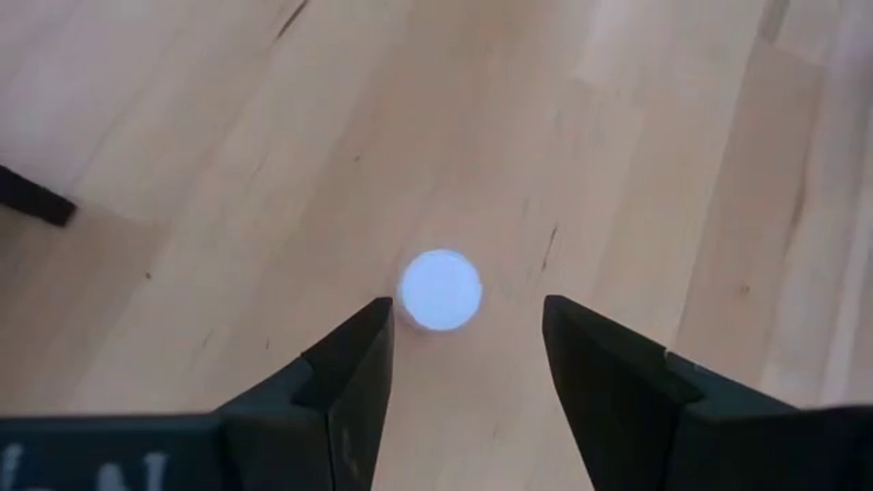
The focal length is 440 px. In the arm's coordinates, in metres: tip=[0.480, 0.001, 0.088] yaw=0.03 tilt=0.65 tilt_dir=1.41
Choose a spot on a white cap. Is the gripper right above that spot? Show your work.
White cap: at (441, 285)
Spot straight below the gripper: (454, 332)
Error right in the picture ≈ -0.005 m
Error up in the picture ≈ 0.014 m
Picture right, in the arm's axes = (cos(yaw), sin(yaw)) = (cos(0.03), sin(0.03)) = (1.000, 0.030)
Picture up, in the arm's axes = (-sin(yaw), cos(yaw)) = (-0.030, 1.000)
Move = error right × picture right + error up × picture up = -0.005 × (1.000, 0.030) + 0.014 × (-0.030, 1.000) = (-0.005, 0.014) m
Target = tip + move = (0.480, 0.001) + (-0.005, 0.014) = (0.475, 0.015) m
Length of the move = √((-0.005)² + 0.014²) = 0.015 m
Lined up (within 0.02 m)? 0.015 < 0.02, so yes
